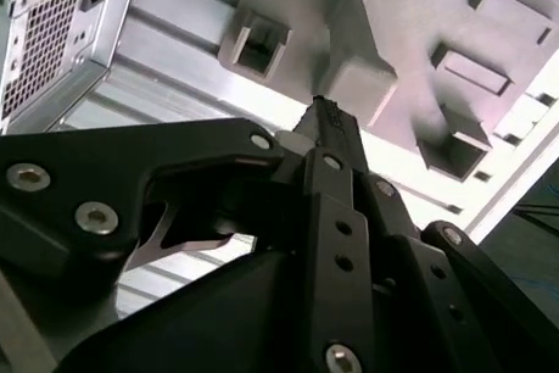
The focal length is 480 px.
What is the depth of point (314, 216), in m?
0.095
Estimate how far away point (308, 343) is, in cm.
6.6
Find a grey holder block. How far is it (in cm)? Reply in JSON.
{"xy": [462, 151], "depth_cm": 36.7}
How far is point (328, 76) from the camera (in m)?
0.229
